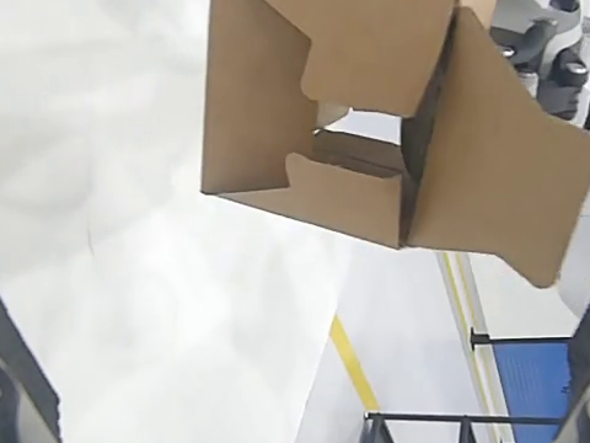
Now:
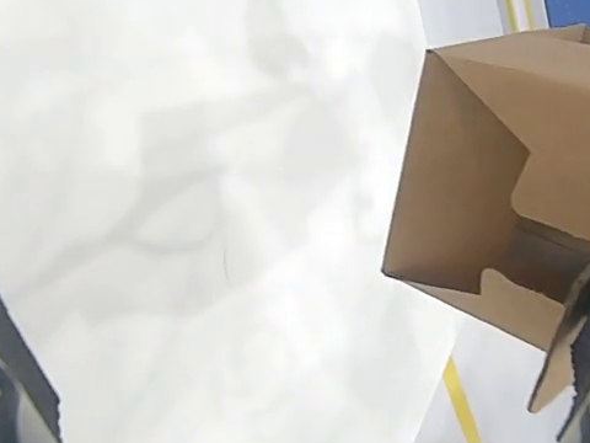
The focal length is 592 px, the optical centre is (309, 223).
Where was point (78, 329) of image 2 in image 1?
out of view
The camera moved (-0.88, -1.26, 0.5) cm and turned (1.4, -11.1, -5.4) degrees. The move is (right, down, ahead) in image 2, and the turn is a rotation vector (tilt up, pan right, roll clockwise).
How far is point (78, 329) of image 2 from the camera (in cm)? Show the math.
Same point in image 1: out of view, so can't triangulate
Estimated depth ≈ 25.0 cm
